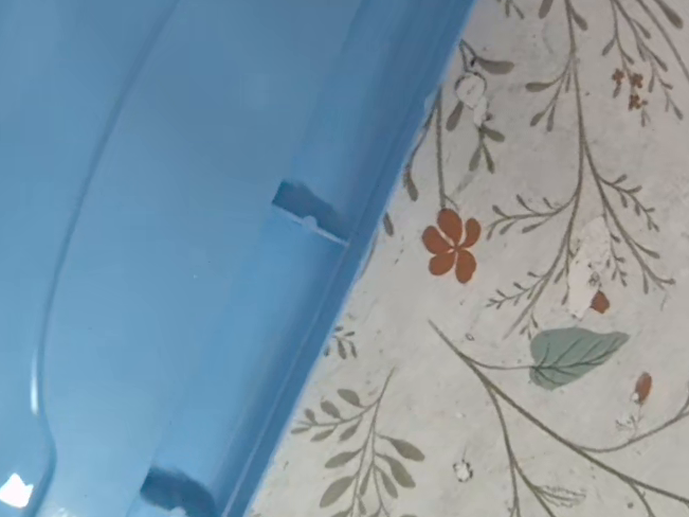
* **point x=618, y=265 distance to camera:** 21 cm
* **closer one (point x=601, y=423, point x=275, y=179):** point x=275, y=179
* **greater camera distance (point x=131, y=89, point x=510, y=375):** point x=510, y=375
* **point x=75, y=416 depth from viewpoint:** 17 cm
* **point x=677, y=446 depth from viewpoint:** 23 cm
